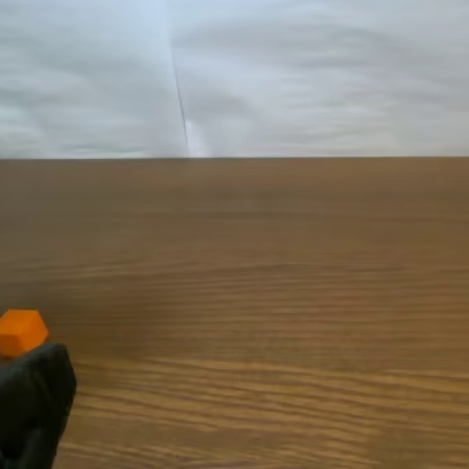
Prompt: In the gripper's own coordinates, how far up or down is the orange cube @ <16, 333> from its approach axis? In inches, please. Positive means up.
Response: -6

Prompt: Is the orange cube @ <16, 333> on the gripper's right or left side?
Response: left

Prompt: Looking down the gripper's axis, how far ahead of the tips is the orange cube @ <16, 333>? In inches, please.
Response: 7

